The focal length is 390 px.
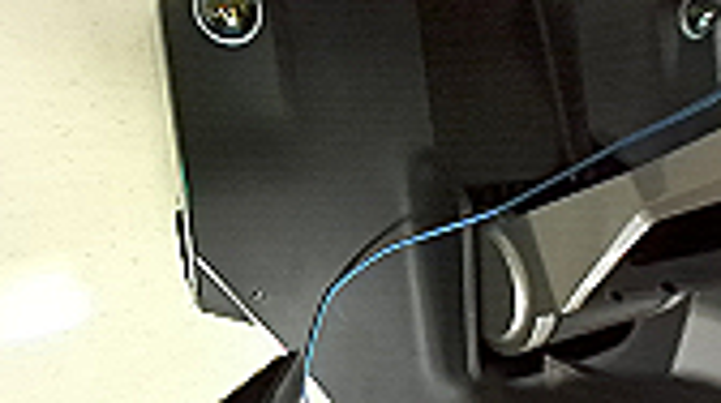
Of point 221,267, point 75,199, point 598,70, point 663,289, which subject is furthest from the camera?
point 75,199

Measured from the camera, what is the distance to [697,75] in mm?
483

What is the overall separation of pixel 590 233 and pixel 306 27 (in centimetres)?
27.4

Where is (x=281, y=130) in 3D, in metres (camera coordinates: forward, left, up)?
(0.328, 0.067, 0.060)

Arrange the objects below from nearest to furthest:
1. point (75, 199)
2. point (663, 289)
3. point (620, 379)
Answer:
1. point (620, 379)
2. point (663, 289)
3. point (75, 199)

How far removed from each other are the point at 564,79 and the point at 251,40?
1.125ft

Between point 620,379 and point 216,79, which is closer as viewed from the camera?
point 620,379

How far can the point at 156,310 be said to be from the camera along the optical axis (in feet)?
1.94

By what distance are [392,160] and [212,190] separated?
15.4 cm

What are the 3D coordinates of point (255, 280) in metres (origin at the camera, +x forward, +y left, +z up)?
(0.319, 0.086, -0.065)

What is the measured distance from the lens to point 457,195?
327 mm

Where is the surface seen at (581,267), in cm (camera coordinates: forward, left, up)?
(26.6, -15.1, -4.6)

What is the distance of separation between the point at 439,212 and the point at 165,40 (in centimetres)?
26.6

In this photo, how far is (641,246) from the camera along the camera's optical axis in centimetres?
24.2

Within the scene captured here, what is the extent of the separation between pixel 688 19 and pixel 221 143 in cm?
55.7

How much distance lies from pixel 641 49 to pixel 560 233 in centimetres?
32.3

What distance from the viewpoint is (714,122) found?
0.49 m

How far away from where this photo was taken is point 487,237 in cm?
31.6

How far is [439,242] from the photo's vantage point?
34.3 centimetres

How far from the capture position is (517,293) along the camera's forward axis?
0.29 meters

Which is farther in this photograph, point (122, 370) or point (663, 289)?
point (122, 370)

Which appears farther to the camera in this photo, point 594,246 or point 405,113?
point 405,113

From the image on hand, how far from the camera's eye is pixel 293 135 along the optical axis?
33.1 centimetres
